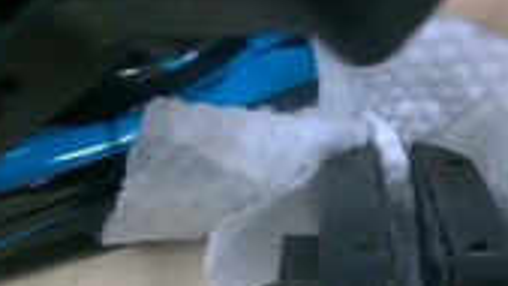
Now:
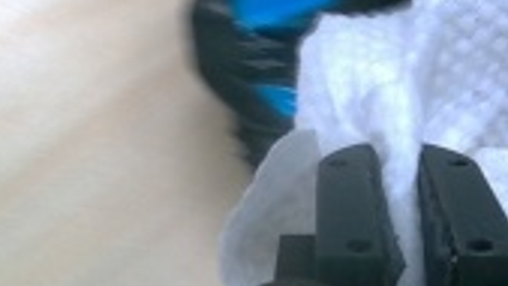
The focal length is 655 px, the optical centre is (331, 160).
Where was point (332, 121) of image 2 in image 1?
moved
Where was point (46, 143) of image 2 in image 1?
out of view
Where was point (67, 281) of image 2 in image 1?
out of view
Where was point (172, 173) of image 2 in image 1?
out of view
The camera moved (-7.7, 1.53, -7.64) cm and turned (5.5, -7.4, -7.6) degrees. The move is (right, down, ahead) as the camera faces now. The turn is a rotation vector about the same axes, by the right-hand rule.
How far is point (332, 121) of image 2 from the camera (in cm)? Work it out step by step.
In image 1: it moved, so can't triangulate
Depth by eye ≈ 9.8 cm
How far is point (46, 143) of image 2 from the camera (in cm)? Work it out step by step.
In image 1: out of view, so can't triangulate
Depth by eye ≈ 17.2 cm
